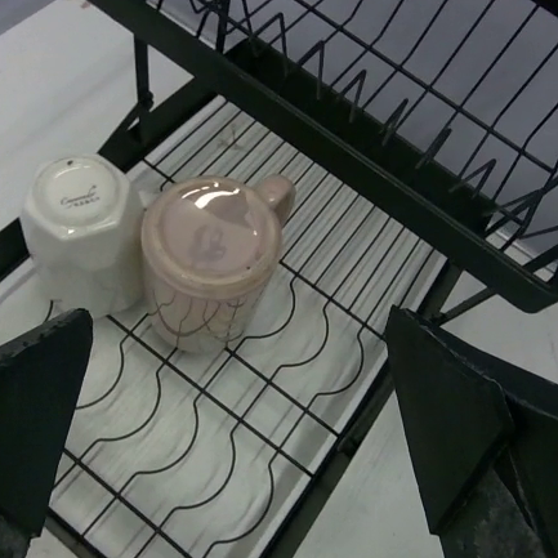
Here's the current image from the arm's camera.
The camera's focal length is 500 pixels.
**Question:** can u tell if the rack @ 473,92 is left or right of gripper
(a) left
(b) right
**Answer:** b

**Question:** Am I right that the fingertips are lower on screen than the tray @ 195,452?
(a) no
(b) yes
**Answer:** a

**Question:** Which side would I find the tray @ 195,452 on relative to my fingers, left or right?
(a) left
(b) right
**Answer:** a

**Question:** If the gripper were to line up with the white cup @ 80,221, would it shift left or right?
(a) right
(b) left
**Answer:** b

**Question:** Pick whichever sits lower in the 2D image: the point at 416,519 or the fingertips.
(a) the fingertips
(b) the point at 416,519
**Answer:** b

